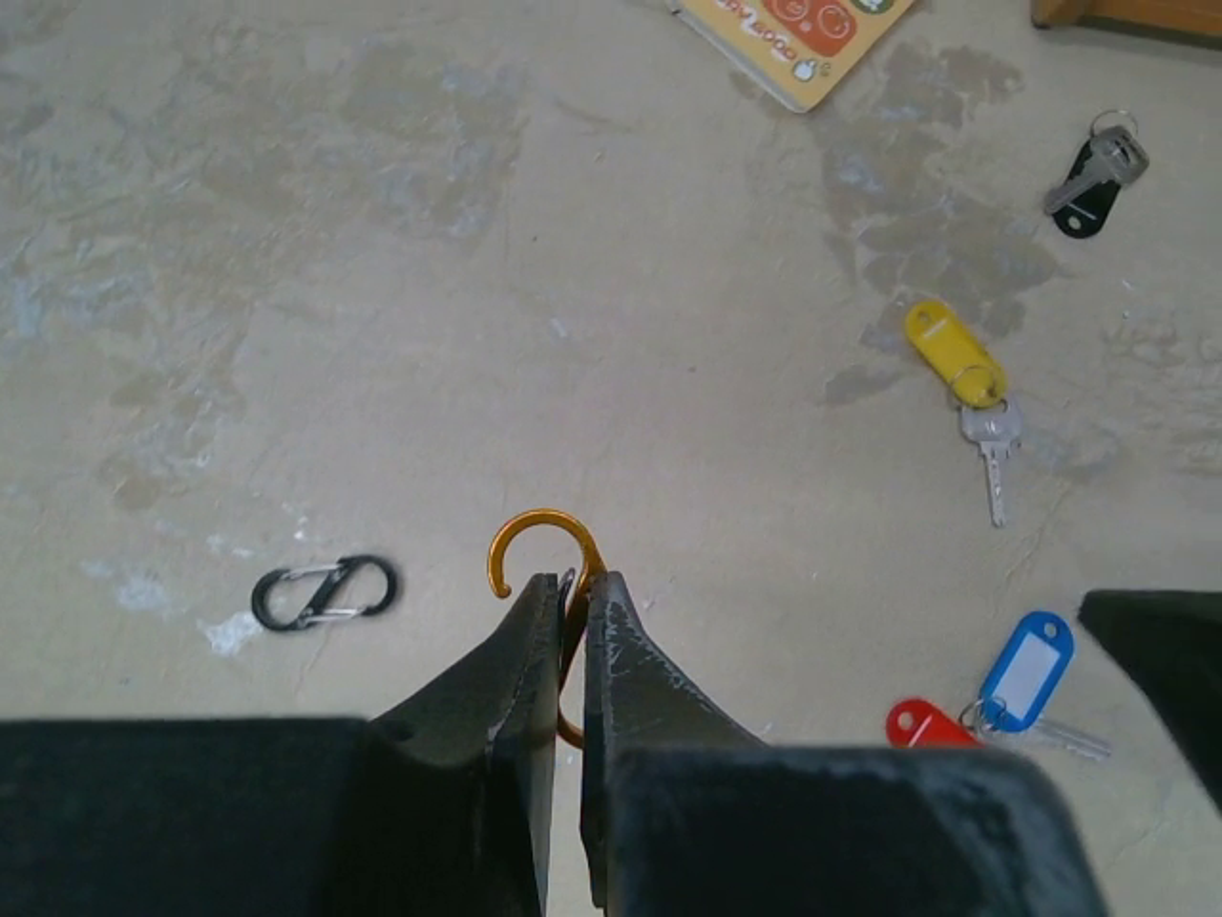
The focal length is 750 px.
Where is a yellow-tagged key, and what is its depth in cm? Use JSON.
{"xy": [936, 329], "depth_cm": 29.2}
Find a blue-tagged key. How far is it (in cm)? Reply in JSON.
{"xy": [1020, 682], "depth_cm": 27.3}
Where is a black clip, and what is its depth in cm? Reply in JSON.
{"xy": [340, 572], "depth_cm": 26.4}
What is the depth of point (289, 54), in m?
0.298
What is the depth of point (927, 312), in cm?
29.4
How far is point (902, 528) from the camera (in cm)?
28.3
